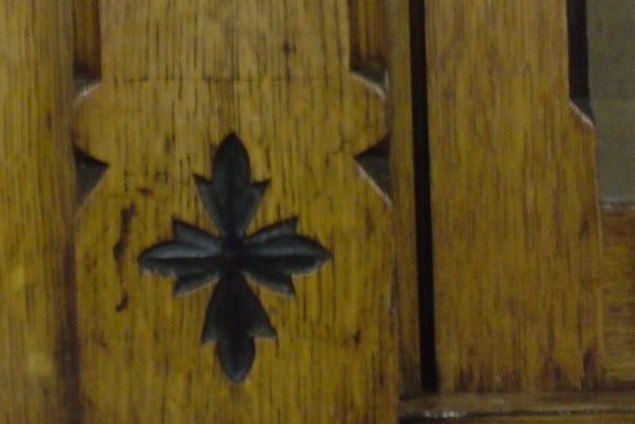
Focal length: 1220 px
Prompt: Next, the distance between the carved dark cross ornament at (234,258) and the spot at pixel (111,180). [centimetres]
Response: Around 4.5cm, point to point.

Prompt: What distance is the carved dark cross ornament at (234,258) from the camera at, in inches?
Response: Approximately 14.7in.

